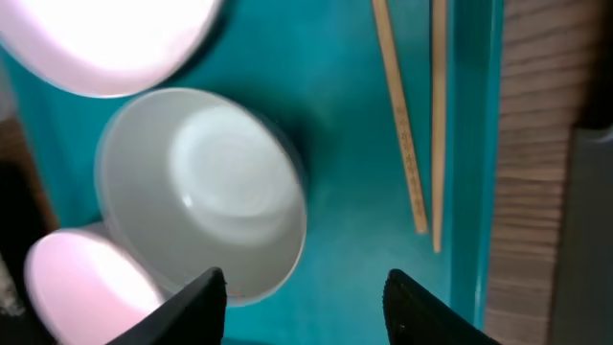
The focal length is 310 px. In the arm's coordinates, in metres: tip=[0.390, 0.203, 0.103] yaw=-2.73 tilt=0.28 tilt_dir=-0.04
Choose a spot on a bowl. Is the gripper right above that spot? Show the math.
Bowl: at (198, 172)
Spot straight below the gripper: (346, 180)
Error right in the image ≈ -0.098 m
Error up in the image ≈ -0.001 m
Image right, in the arm's axes = (cos(yaw), sin(yaw)) = (cos(-2.73), sin(-2.73)) = (-0.916, -0.400)
Image up, in the arm's axes = (-sin(yaw), cos(yaw)) = (0.400, -0.916)
Move = error right × image right + error up × image up = -0.098 × (-0.916, -0.400) + (-0.001) × (0.400, -0.916) = (0.089, 0.040) m
New position = tip + move = (0.390, 0.203) + (0.089, 0.040) = (0.479, 0.243) m
Length of the move = √(0.089² + 0.040²) = 0.098 m
Lined up (within 0.02 m)? 0.098 ≥ 0.02, so no
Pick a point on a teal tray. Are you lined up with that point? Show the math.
Teal tray: at (288, 58)
Spot straight below the gripper: (346, 180)
Error right in the image ≈ -0.035 m
Error up in the image ≈ 0.070 m
Image right, in the arm's axes = (cos(yaw), sin(yaw)) = (cos(-2.73), sin(-2.73)) = (-0.916, -0.400)
Image up, in the arm's axes = (-sin(yaw), cos(yaw)) = (0.400, -0.916)
Move = error right × image right + error up × image up = -0.035 × (-0.916, -0.400) + 0.070 × (0.400, -0.916) = (0.060, -0.050) m
New position = tip + move = (0.390, 0.203) + (0.060, -0.050) = (0.450, 0.153) m
Length of the move = √(0.060² + (-0.050)²) = 0.078 m
Lined up (within 0.02 m)? 0.078 ≥ 0.02, so no
